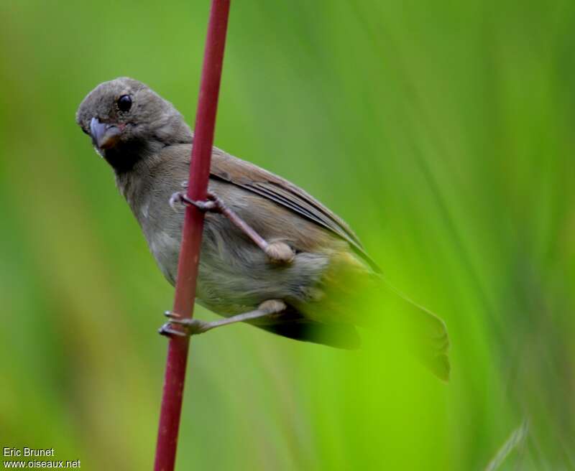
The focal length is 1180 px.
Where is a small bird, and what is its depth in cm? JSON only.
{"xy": [243, 232], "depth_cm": 25.3}
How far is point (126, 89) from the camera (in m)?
0.270
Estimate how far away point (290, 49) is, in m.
0.136
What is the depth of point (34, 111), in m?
0.204
